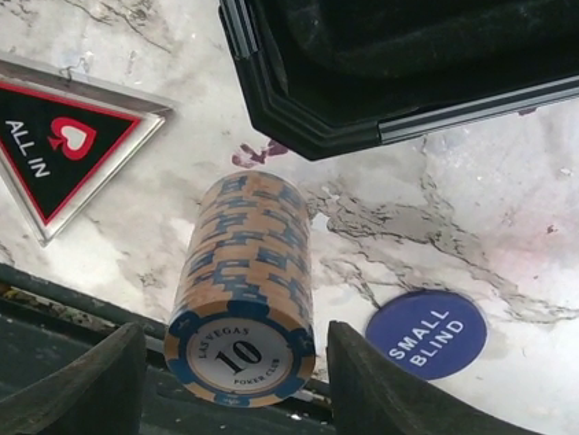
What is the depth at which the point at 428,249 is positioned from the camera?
0.201 m

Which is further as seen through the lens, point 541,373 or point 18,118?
point 541,373

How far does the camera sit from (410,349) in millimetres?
222

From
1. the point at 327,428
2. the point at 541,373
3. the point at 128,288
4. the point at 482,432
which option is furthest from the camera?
the point at 327,428

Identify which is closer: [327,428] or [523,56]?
[523,56]

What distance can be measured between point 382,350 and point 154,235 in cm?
10.4

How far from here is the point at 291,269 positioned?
5.83 inches

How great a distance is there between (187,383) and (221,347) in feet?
0.058

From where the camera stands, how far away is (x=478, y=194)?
0.189m

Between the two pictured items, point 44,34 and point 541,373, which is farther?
point 541,373

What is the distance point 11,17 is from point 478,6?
13.0 cm

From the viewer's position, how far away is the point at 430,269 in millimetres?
206

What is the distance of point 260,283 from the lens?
136 mm

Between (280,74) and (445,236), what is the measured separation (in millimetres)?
105

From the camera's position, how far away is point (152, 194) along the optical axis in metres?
0.190

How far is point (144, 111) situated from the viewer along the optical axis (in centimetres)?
17.0

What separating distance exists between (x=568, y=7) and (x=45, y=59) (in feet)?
0.467

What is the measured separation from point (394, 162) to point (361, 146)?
0.061 metres

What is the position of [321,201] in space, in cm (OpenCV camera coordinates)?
(1.1, -0.5, 19.1)

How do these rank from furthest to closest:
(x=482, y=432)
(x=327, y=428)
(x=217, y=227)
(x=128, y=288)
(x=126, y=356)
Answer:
1. (x=327, y=428)
2. (x=128, y=288)
3. (x=217, y=227)
4. (x=126, y=356)
5. (x=482, y=432)

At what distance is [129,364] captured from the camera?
0.124m

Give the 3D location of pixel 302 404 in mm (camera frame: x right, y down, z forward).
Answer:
(6, 89, 252)

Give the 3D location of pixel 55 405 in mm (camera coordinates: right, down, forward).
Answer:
(-39, 31, 84)
